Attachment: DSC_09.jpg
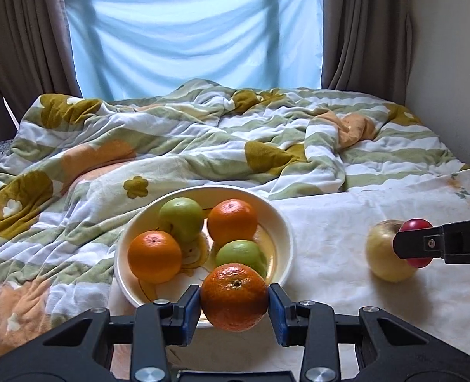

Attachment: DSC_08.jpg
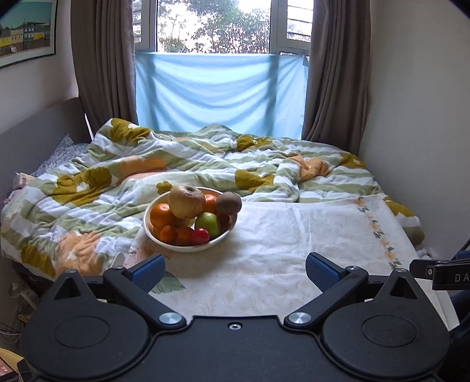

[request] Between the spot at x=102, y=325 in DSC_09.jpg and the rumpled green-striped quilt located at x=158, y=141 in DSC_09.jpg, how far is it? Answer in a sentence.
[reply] The direct distance between the rumpled green-striped quilt located at x=158, y=141 in DSC_09.jpg and the spot at x=102, y=325 in DSC_09.jpg works out to 825 millimeters.
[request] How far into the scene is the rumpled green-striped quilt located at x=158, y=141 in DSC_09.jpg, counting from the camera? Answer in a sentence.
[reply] Relative to the camera, the rumpled green-striped quilt located at x=158, y=141 in DSC_09.jpg sits at a depth of 858 millimeters.
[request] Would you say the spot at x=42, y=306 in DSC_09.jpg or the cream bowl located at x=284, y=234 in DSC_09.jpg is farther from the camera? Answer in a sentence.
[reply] Looking at the spot at x=42, y=306 in DSC_09.jpg and the cream bowl located at x=284, y=234 in DSC_09.jpg, the one further back is the spot at x=42, y=306 in DSC_09.jpg.
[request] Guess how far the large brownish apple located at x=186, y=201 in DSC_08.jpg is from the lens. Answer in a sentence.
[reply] From where the picture was taken, the large brownish apple located at x=186, y=201 in DSC_08.jpg is about 377 millimeters away.
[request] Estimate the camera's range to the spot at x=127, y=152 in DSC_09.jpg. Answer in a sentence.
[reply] Measured from the camera, the spot at x=127, y=152 in DSC_09.jpg is 815 millimeters away.
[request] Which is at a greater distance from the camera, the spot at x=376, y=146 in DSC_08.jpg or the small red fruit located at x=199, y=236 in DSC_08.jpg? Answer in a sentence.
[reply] Ranking the spot at x=376, y=146 in DSC_08.jpg and the small red fruit located at x=199, y=236 in DSC_08.jpg by depth, the farther comes out as the spot at x=376, y=146 in DSC_08.jpg.
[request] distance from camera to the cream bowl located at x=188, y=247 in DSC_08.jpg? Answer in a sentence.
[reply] The depth of the cream bowl located at x=188, y=247 in DSC_08.jpg is 361 millimeters.
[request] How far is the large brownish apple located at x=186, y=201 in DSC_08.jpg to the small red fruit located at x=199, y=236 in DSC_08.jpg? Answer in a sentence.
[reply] From the large brownish apple located at x=186, y=201 in DSC_08.jpg to the small red fruit located at x=199, y=236 in DSC_08.jpg it is 65 millimeters.
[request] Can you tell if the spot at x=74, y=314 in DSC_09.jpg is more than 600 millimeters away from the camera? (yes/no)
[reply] No
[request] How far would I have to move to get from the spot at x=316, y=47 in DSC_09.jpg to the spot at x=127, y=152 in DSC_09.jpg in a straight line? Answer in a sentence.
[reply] Measured point to point, the spot at x=316, y=47 in DSC_09.jpg and the spot at x=127, y=152 in DSC_09.jpg are 1135 millimeters apart.
